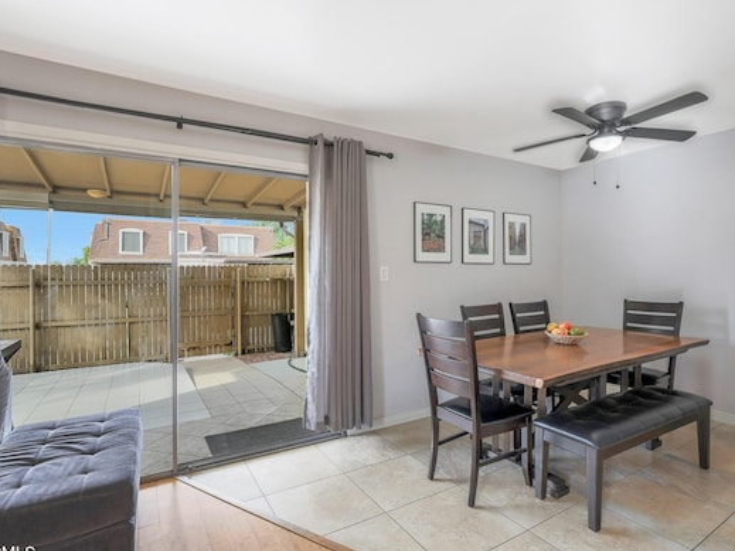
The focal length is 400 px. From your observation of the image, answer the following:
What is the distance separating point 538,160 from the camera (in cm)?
406

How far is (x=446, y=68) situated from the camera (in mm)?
2309

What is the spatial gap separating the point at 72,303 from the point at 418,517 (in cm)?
257

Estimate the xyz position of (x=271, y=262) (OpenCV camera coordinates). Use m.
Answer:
(-1.50, -0.20, 6.29)

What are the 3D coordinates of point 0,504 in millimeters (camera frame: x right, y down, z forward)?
(-1224, 770, 1382)

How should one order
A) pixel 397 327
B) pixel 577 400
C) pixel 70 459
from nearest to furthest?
pixel 70 459, pixel 577 400, pixel 397 327

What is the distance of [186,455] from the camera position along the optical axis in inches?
111

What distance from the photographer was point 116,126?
94.5 inches

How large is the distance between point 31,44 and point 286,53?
1.29m

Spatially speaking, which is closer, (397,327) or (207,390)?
(397,327)

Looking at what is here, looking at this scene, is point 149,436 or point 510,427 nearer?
point 510,427

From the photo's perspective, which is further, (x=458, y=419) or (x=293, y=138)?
(x=293, y=138)

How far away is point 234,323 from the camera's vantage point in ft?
18.9

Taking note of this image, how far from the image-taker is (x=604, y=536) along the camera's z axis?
1817 millimetres

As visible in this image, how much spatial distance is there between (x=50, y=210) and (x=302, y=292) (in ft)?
11.5

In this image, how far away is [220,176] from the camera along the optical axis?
380 cm

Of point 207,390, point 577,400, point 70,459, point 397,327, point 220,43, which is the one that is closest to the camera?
point 70,459

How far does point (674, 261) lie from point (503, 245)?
4.87 feet

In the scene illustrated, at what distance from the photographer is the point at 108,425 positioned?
207 cm

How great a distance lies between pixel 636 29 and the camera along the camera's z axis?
1.88m

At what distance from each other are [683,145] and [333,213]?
3112 millimetres

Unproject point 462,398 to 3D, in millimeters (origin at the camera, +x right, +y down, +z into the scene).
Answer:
(593, 764, 2415)

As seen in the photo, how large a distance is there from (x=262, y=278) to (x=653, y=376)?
508cm
